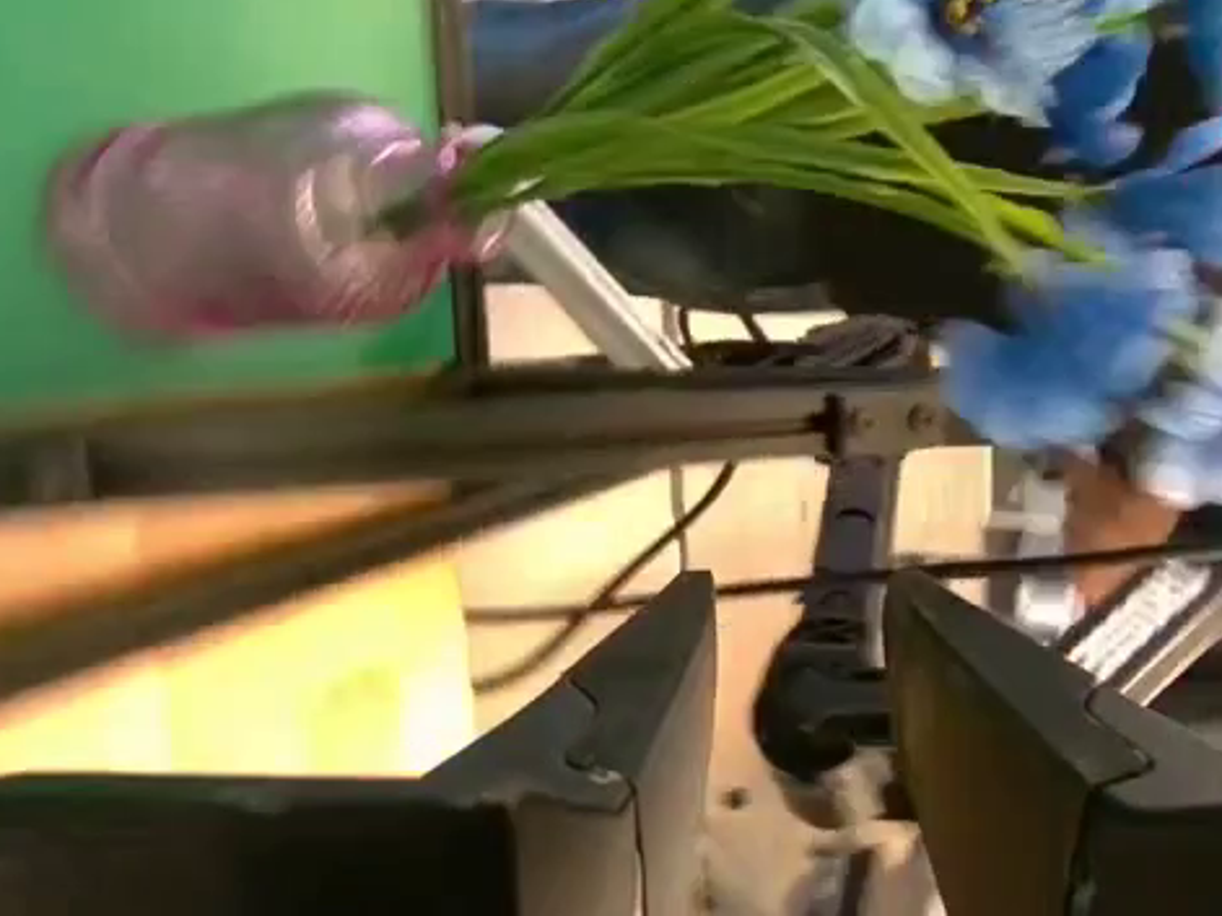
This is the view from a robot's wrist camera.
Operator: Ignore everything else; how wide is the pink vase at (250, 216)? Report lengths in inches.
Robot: Approximately 2 inches
